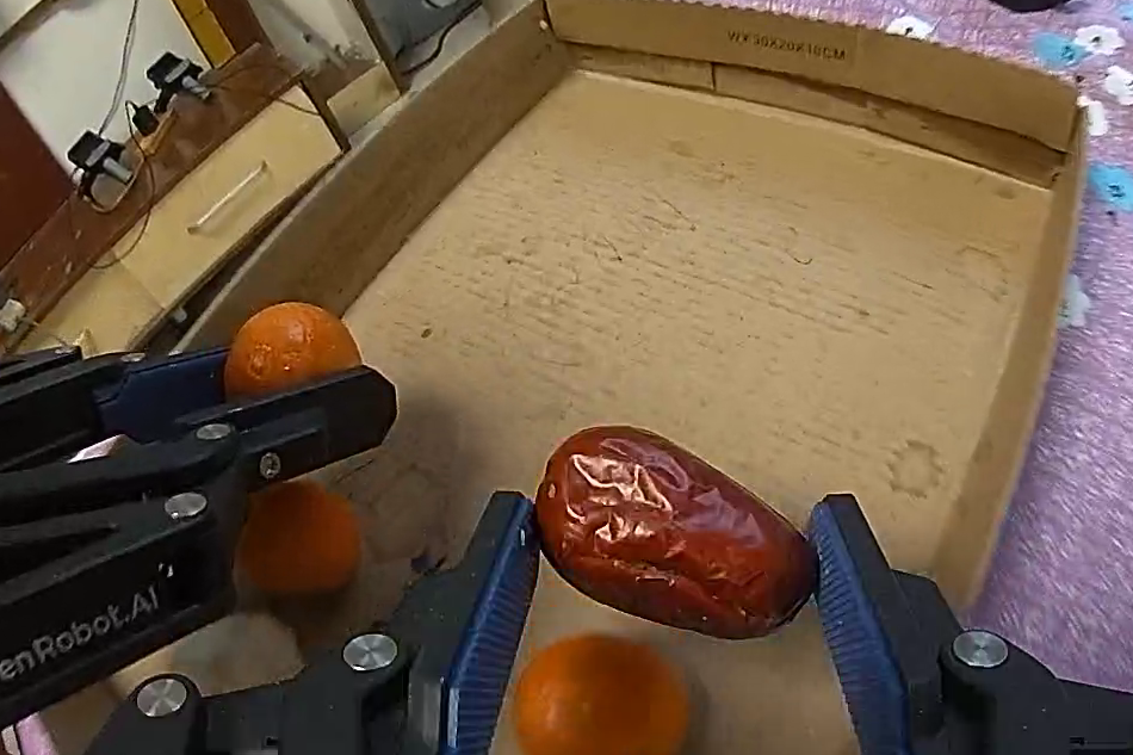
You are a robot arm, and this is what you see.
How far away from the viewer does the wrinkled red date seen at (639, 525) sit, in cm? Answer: about 10.9 centimeters
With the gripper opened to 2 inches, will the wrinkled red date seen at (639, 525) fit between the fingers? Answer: yes
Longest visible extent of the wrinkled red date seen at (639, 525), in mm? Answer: about 47 millimeters
